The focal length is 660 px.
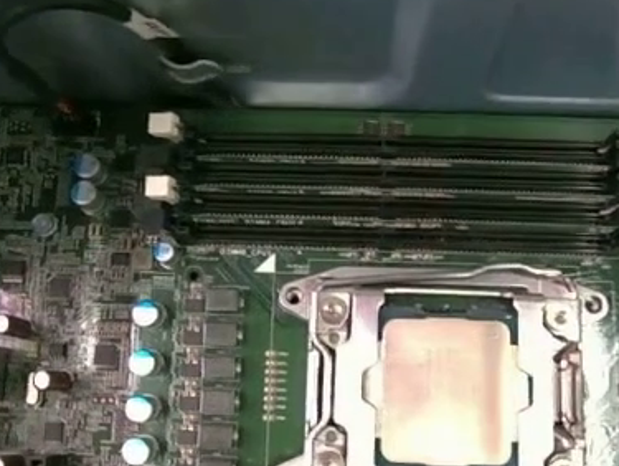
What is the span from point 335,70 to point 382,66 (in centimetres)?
1.5

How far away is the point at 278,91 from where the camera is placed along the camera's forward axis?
0.219m

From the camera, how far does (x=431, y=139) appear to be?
0.213m

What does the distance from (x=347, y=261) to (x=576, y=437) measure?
0.285 feet

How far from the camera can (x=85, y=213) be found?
0.705 feet

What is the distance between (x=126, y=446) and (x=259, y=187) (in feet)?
0.295

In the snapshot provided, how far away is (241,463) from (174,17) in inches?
5.06

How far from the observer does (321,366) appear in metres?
0.196

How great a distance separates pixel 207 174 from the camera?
0.692ft

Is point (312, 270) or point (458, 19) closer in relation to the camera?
point (458, 19)

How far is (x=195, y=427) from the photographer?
19.6 cm

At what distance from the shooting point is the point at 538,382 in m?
0.190

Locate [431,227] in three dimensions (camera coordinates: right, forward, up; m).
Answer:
(0.039, 0.209, 0.002)

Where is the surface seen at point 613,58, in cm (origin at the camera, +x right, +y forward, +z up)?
(8.6, 18.8, 4.9)

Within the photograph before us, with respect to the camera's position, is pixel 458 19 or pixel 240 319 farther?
pixel 240 319

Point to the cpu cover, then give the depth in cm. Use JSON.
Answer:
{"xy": [563, 385], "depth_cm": 19.1}

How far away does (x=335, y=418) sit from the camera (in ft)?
0.624
